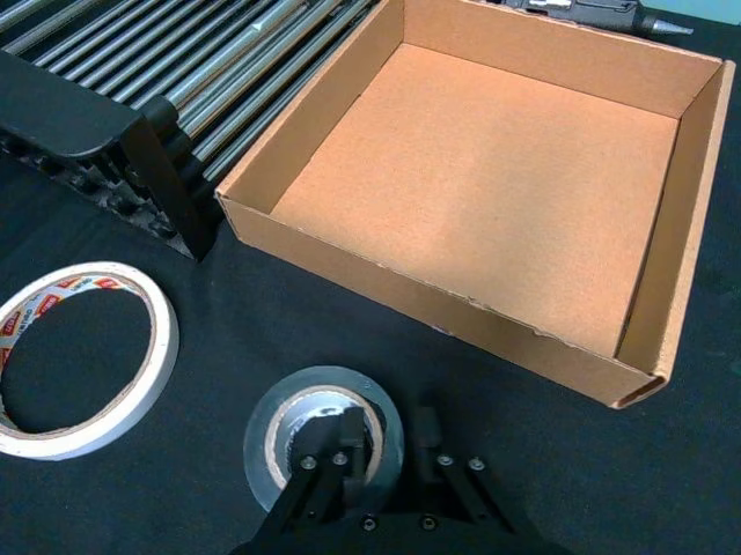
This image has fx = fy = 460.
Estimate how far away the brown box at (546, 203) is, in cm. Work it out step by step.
Physical size ≈ 20.2 cm
Edge pixels: (265, 132), (699, 242)
Size in the image = √((699 - 265)² + (242 - 132)²) = 448 px
Depth = focal length × physical size / size in the image = 460 × 20.2 / 448 = 20.7 cm
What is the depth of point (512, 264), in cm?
22.9
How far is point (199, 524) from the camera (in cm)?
17.6
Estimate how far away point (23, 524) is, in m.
0.178
